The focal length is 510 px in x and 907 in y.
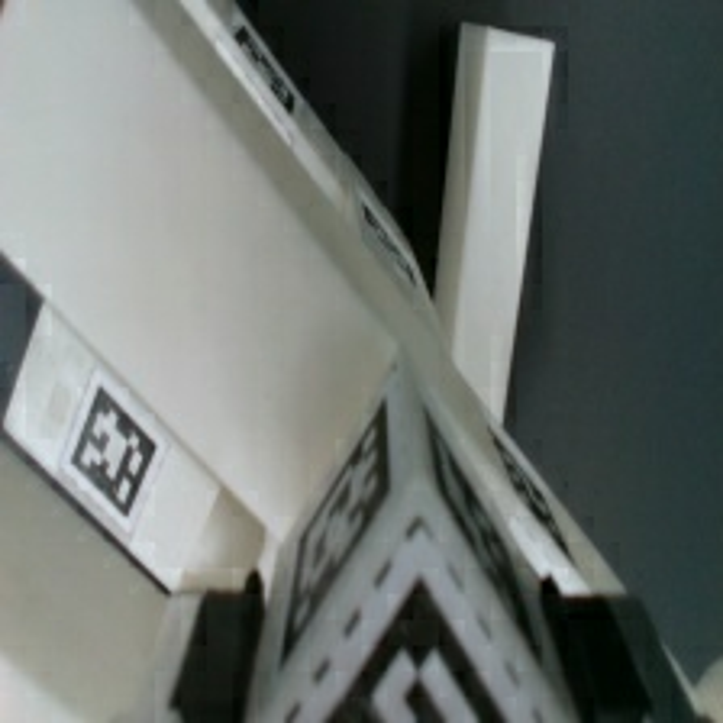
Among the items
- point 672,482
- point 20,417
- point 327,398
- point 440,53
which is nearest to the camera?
point 327,398

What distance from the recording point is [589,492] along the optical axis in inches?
8.49

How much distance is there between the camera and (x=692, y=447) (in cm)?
21.7

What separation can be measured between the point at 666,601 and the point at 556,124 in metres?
0.137

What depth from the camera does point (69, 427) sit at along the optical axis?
14.8 centimetres

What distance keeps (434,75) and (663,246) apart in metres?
0.099

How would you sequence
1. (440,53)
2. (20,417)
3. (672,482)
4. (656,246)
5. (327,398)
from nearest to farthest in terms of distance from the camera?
(327,398), (20,417), (440,53), (656,246), (672,482)

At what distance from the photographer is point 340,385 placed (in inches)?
3.74

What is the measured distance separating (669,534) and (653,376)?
0.046 metres

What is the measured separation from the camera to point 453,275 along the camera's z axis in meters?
0.164

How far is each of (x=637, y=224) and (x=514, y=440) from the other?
6.5cm

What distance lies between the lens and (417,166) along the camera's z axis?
182 mm

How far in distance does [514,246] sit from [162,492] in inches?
4.57

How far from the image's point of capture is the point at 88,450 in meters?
0.150

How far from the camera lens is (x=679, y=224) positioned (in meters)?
0.197

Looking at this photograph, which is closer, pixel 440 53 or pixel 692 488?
pixel 440 53

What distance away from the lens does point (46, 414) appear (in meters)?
0.146

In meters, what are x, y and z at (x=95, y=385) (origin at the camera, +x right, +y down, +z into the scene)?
(-0.078, 0.005, 0.148)

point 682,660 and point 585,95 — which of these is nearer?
point 585,95

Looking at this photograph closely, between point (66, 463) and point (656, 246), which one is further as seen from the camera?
point (656, 246)

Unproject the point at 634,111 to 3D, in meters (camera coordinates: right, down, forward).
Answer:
(0.097, -0.050, 0.186)

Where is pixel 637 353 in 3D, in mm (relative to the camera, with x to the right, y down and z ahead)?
(109, -1, 206)

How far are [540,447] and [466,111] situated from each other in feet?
0.307
